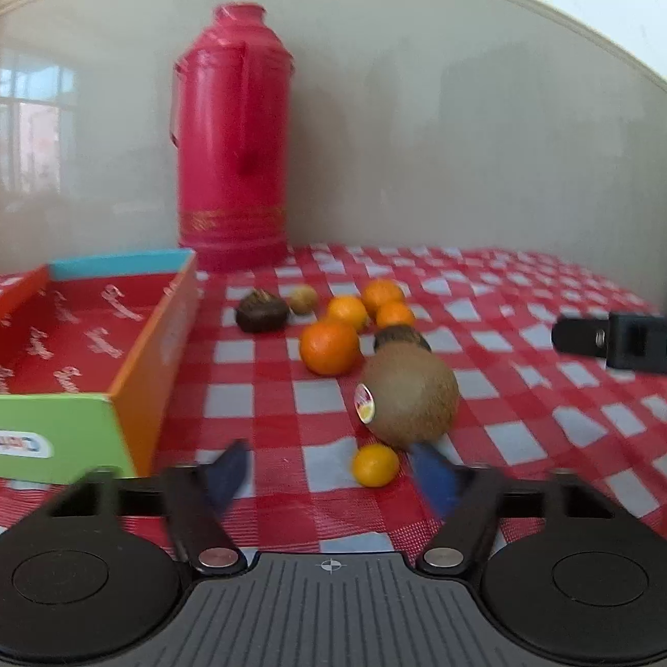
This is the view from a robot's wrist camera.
Operator: So that the arms' paths don't cross, which object should the right-hand arm in the image handle, the dark fruit @ <262, 311> or the brown kiwi?
[A] the dark fruit
[B] the brown kiwi
Robot: [B]
Operator: If this photo were flipped horizontally, which side of the tall red thermos would the brown kiwi appear on, right or left?
[A] right
[B] left
Robot: [B]
Operator: Was the camera aimed too far left to have the tall red thermos centred?
[A] yes
[B] no
Robot: [B]
Operator: When rendering a z-buffer whose values increase with distance from the camera, which has the smaller value, the brown kiwi or the dark fruit @ <262, 311>?
[A] the dark fruit
[B] the brown kiwi
Robot: [B]
